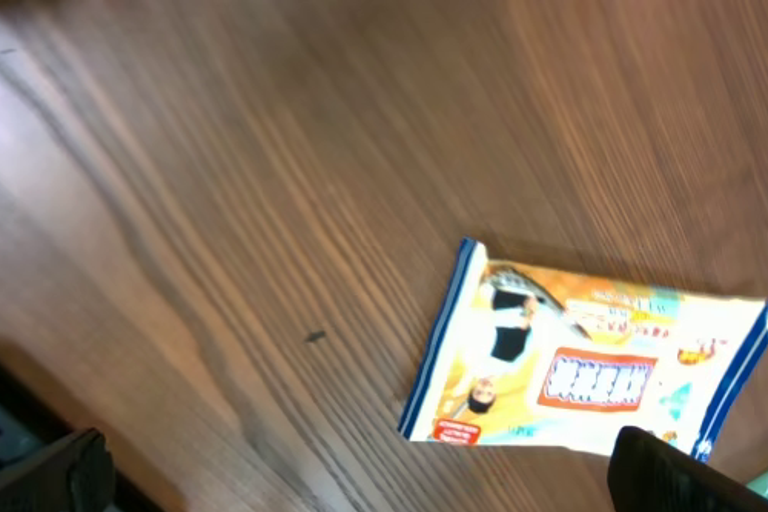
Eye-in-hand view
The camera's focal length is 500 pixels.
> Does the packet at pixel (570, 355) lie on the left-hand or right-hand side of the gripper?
Right
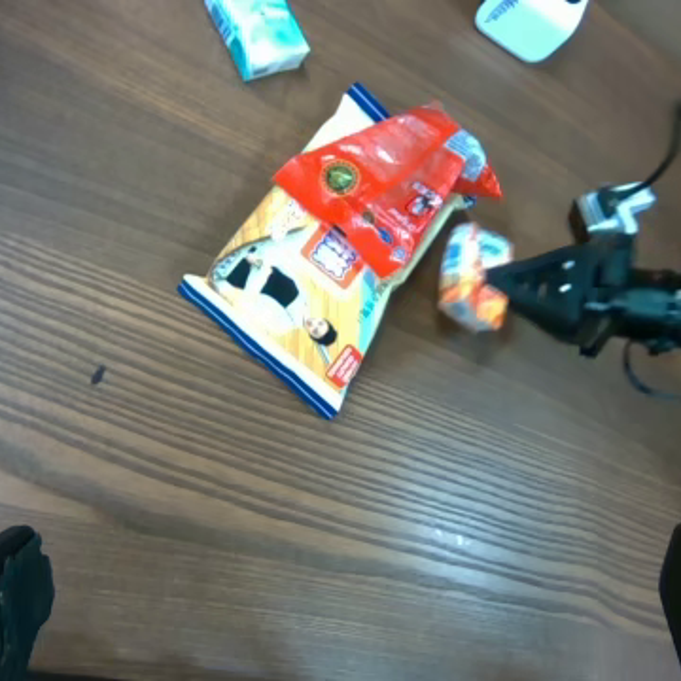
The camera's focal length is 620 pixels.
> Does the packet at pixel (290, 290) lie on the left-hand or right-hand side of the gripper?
Left
